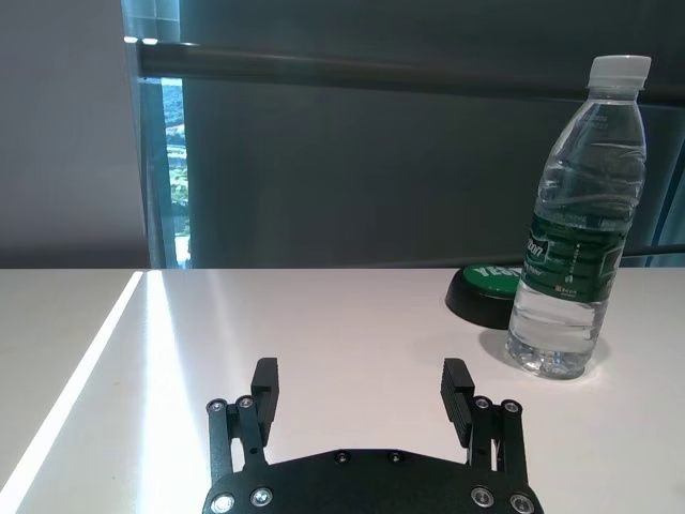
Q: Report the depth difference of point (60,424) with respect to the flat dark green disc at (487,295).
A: -0.130 m
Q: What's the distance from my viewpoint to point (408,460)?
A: 0.105 m
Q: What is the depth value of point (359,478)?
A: 0.100 m
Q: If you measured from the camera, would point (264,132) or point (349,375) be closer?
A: point (349,375)
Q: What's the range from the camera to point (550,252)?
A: 0.284 m
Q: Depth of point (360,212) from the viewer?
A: 0.956 m
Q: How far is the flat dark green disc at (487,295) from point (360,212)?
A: 0.603 m
